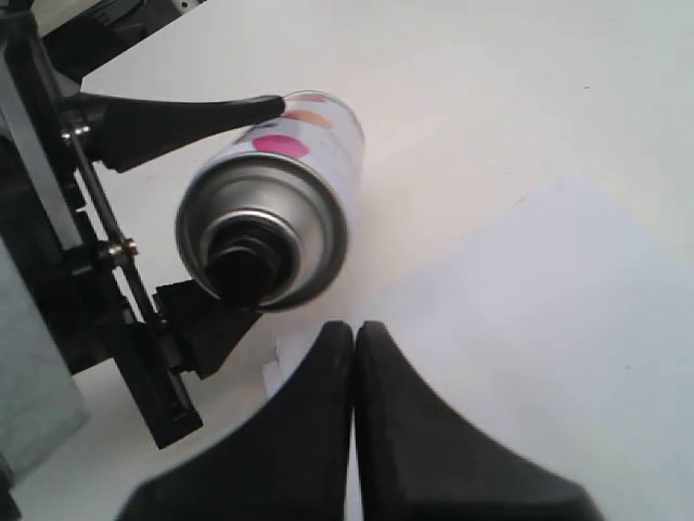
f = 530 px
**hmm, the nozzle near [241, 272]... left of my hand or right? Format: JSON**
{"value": "left"}

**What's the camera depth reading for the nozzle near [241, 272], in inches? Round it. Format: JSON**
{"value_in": 6}

